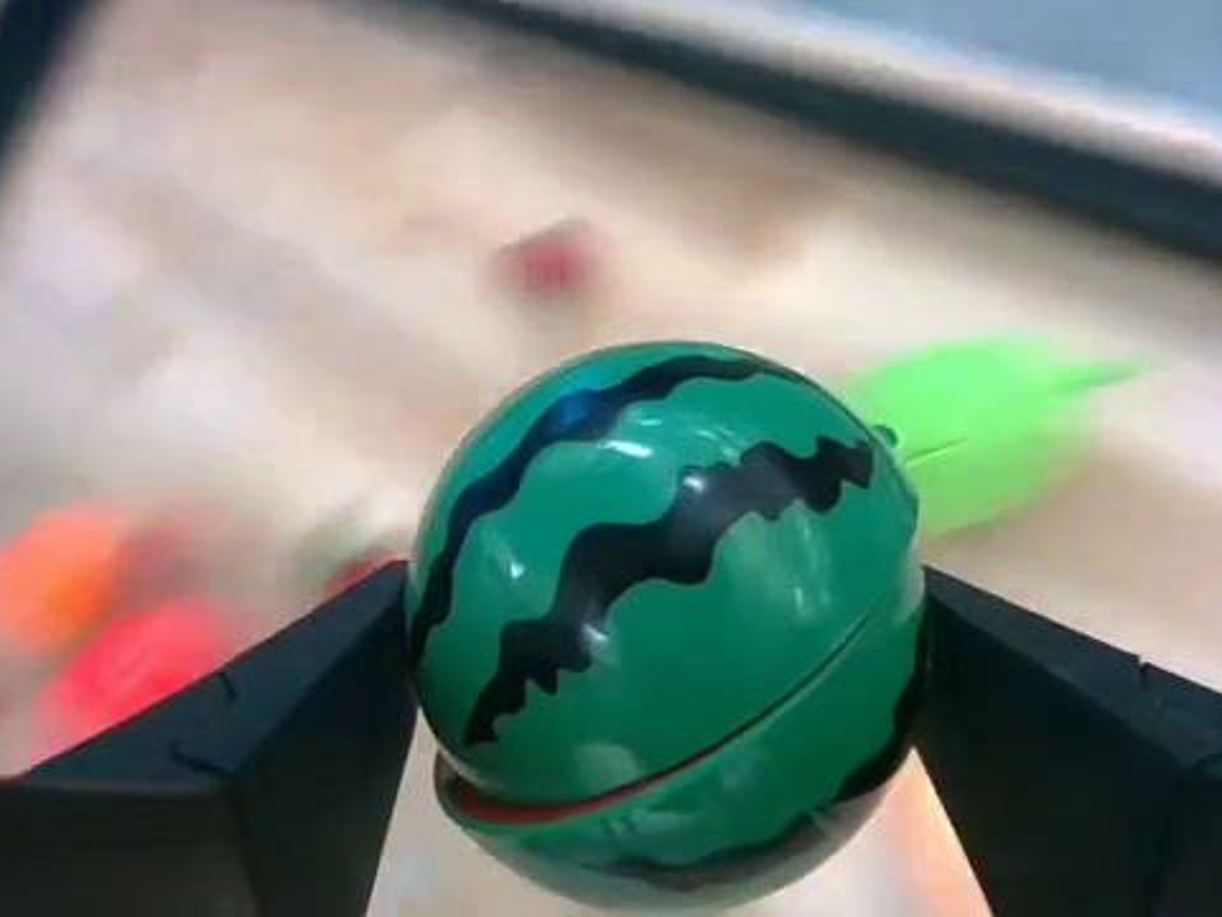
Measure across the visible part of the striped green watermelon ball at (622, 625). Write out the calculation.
Real span: about 5.3 cm
Opposite edges: (409, 631), (920, 617)
Span in the image = sqrt((920 - 409)^2 + (631 - 617)^2) = 511 px
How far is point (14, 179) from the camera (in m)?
0.478
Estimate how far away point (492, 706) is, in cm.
7.8
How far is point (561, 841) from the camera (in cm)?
7.8
